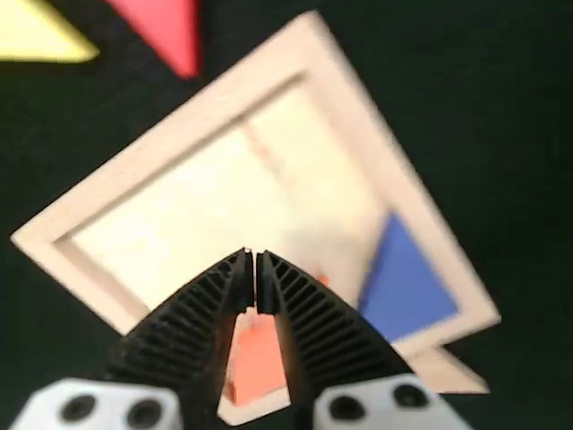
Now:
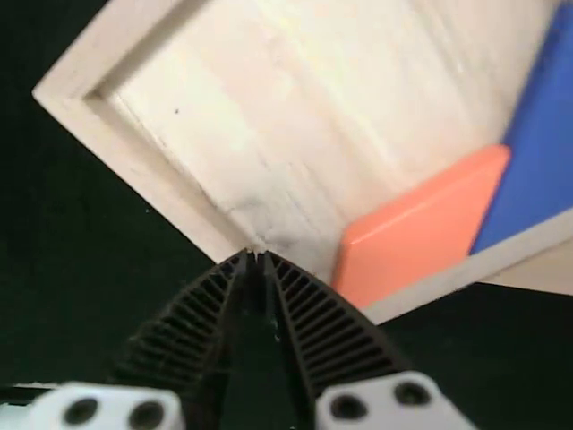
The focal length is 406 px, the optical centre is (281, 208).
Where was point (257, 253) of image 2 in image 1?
on the gripper
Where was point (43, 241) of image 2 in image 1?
[27, 353]
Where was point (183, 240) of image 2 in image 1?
hidden
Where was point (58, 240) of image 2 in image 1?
[40, 353]
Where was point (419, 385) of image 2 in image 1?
on the gripper
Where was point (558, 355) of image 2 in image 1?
out of view
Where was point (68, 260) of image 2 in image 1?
[48, 367]
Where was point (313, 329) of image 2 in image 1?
on the gripper
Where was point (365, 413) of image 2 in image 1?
on the gripper
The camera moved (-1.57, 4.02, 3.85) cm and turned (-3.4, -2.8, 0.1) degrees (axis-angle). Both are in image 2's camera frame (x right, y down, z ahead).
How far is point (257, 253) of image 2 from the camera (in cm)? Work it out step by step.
Match in image 1: it moves with the camera, so can't triangulate
Depth by eye ≈ 13.4 cm
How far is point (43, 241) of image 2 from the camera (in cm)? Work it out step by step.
Match in image 1: (27, 353)
Lens distortion: small
Without the rotation = (27, 353) rotated by (3.4, 2.8, -0.1) degrees = (58, 323)
Shift in y = 323 - 241 = 82 px
Pixels from centre = 323 - 208 = 115 px
Depth = (focal length * move down - pixels from centre * move ahead) / shift = (406 * 4.02 - 115 * 3.85) / 82 = (1632.12 - 442.75) / 82 = 1189.37 / 82 = 14.5 cm
